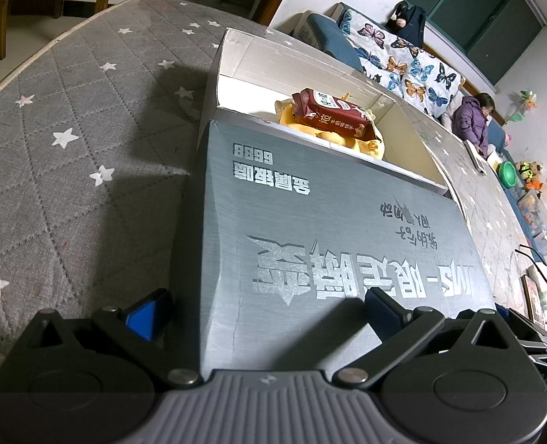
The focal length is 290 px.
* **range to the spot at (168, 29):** 362 millimeters
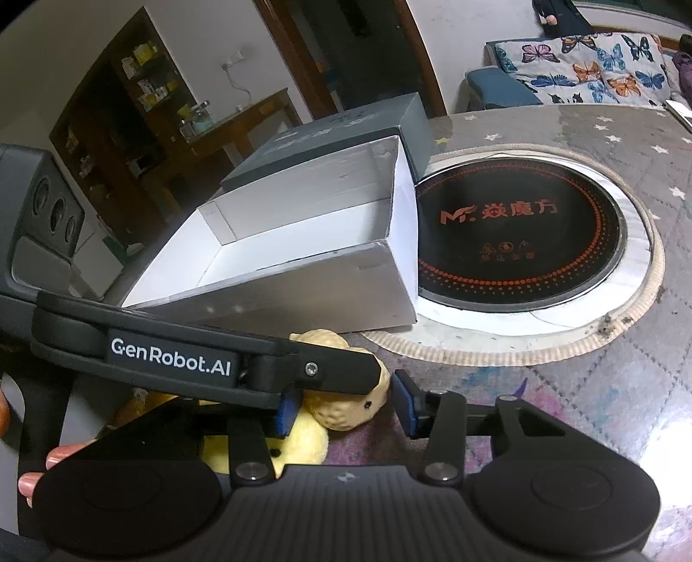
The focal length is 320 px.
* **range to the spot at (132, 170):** 3000 millimeters
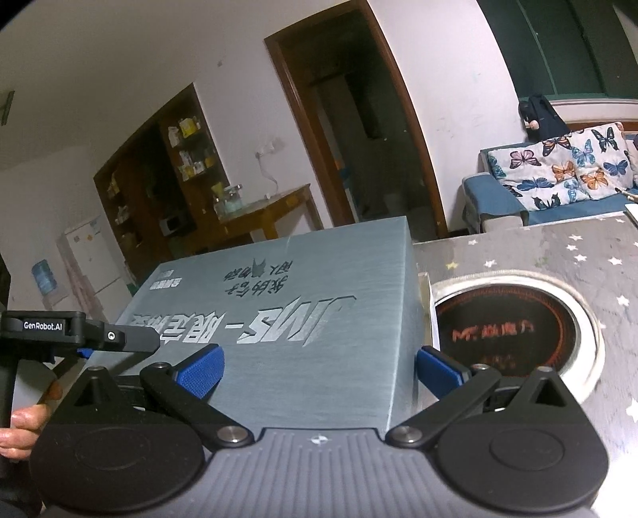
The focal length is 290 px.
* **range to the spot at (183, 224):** 3981 millimeters
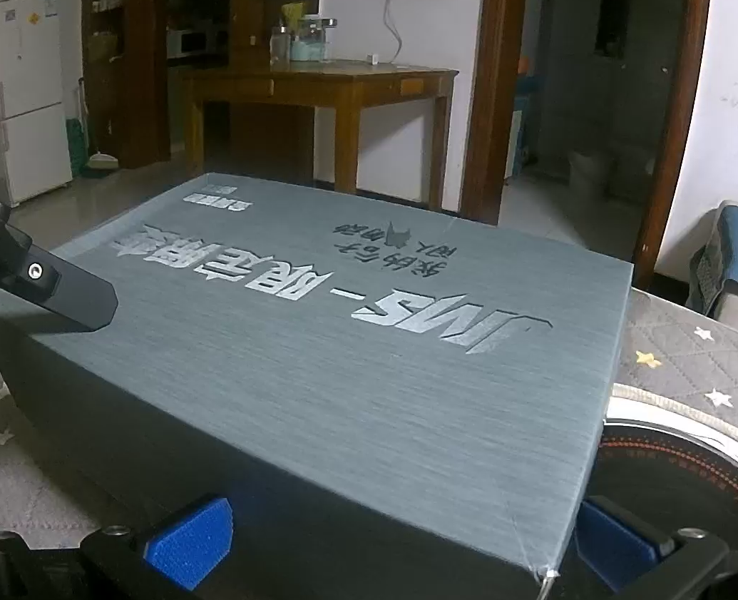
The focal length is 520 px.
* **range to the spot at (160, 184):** 3071 millimeters
